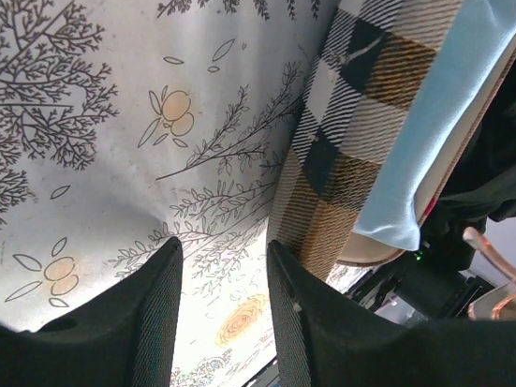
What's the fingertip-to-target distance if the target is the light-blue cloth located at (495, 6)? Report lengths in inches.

approx. 5 inches

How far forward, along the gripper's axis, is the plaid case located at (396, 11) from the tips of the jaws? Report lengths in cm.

approx. 2 centimeters

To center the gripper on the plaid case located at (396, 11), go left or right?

right

